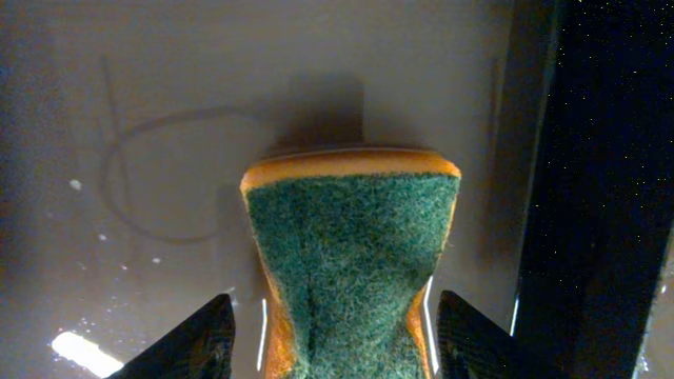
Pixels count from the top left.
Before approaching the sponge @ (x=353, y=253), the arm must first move 0.5 centimeters to the right and 1.9 centimeters up.
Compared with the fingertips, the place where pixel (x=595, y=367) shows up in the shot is lower.
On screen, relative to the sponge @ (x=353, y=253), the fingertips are lower.
